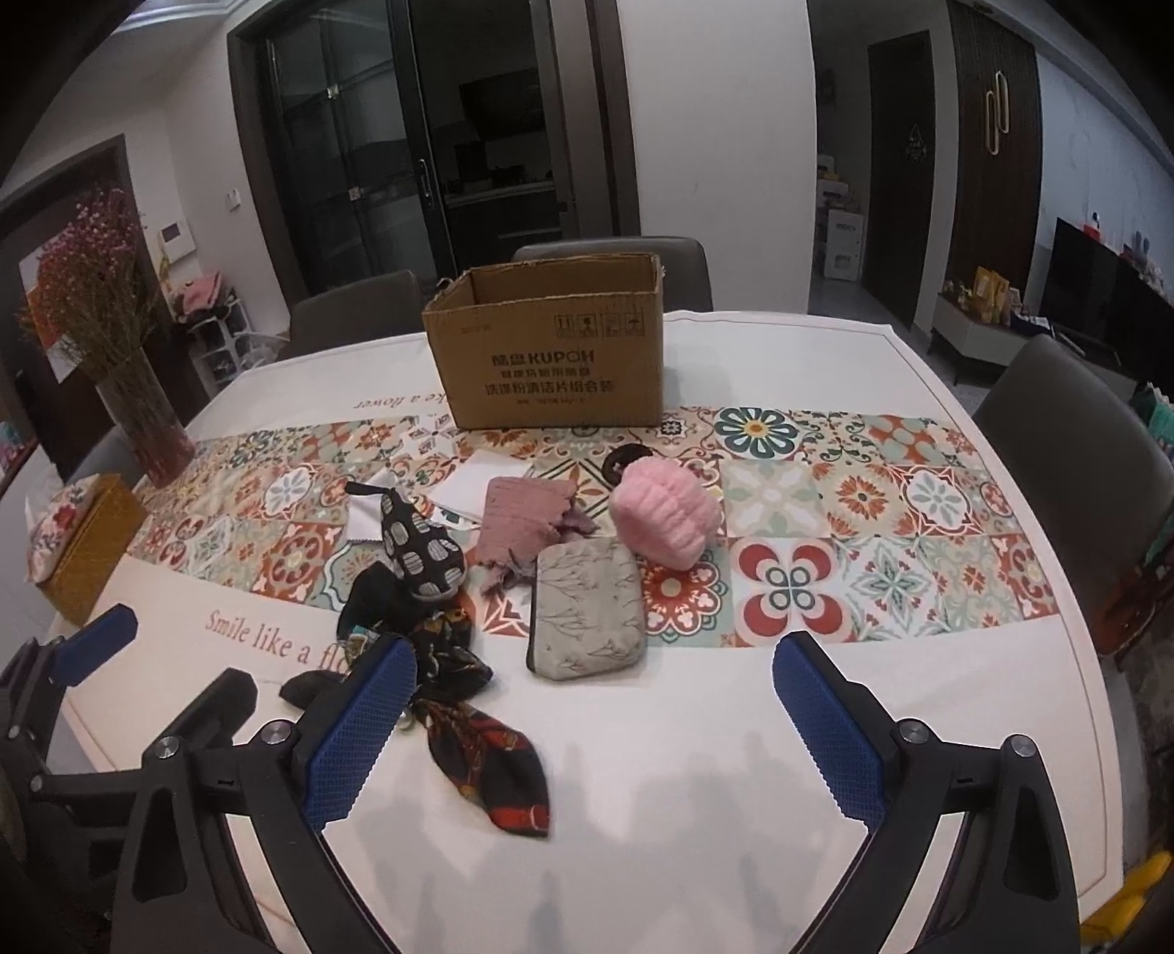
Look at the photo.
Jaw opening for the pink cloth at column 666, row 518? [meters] 0.077 m.
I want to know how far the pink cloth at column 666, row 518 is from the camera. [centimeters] 30.2 cm.
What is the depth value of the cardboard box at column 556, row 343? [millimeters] 403 mm.
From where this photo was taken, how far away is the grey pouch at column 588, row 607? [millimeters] 298 mm.
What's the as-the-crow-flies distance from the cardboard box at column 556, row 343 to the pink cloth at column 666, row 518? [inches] 8.2 in.
